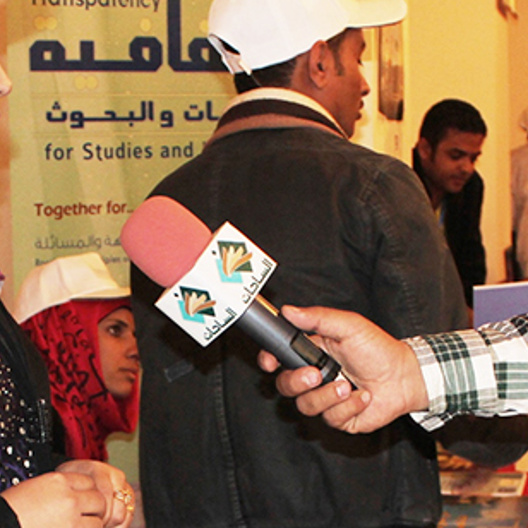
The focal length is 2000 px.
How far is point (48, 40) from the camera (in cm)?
360.3
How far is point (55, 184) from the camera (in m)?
3.617
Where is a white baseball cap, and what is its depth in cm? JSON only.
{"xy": [288, 11], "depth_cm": 272.2}
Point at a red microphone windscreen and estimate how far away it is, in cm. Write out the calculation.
Location: (163, 239)
Edge pixels: (141, 204), (184, 273)
Span in pixels = √((184 − 141)² + (273 − 204)²) = 81 px
Actual span ≈ 7.6 cm
Depth = focal length × actual span / span in pixels = 2000 × 7.6 / 81 = 187.7 cm
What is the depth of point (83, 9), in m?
3.608
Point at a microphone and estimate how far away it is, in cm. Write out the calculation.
Location: (215, 282)
Edge pixels: (131, 215), (333, 379)
Span in pixels = √((333 − 131)² + (379 − 215)²) = 260 px
Actual span ≈ 23.8 cm
Depth = focal length × actual span / span in pixels = 2000 × 23.8 / 260 = 183.1 cm
